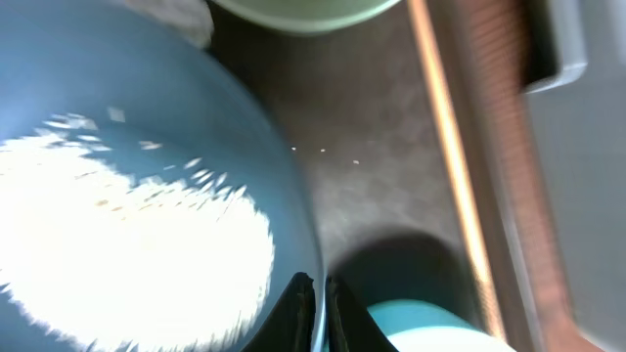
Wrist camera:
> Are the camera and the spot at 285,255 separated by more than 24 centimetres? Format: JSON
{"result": false}
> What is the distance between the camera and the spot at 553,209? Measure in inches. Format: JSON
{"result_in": 7.0}
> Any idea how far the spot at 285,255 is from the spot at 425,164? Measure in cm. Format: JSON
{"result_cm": 9.0}
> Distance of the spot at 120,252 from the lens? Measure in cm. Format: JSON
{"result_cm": 15.5}
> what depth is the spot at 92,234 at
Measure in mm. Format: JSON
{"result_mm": 153}
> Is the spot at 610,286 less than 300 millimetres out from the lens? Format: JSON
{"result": true}
